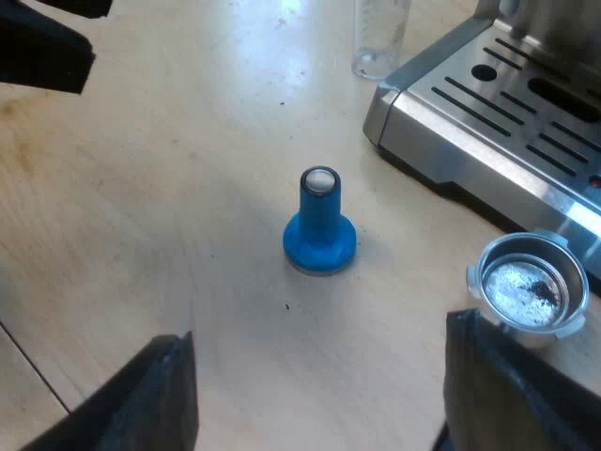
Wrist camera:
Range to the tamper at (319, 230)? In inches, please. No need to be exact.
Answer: 14 in
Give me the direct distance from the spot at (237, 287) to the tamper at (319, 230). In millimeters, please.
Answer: 69 mm
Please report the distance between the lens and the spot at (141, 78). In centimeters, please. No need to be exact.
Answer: 50 cm
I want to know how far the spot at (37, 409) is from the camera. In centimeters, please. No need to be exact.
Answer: 34 cm
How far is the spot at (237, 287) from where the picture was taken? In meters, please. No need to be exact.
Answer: 0.38 m
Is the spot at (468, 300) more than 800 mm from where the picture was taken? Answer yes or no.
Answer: no
